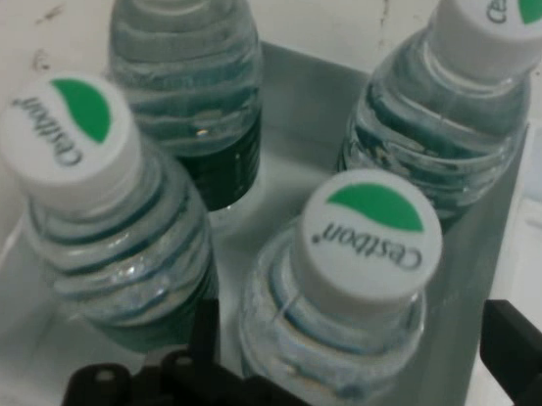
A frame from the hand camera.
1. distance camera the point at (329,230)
About 5.2 in
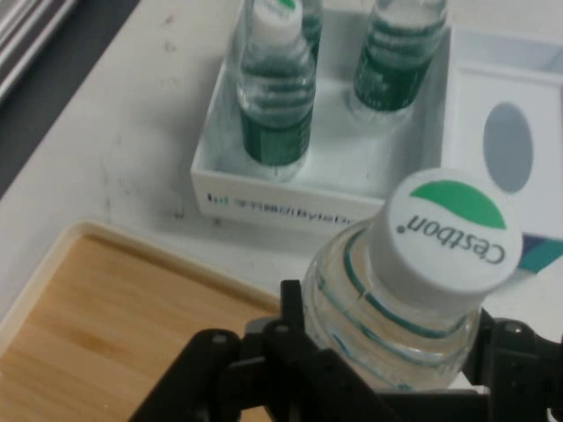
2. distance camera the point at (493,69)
About 17.9 in
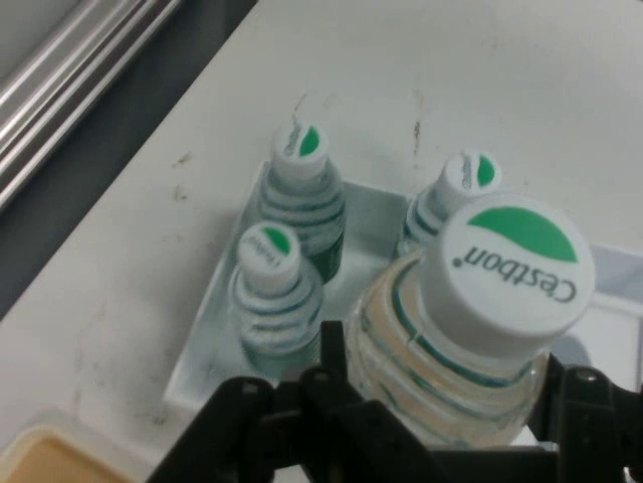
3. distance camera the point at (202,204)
About 20.8 in
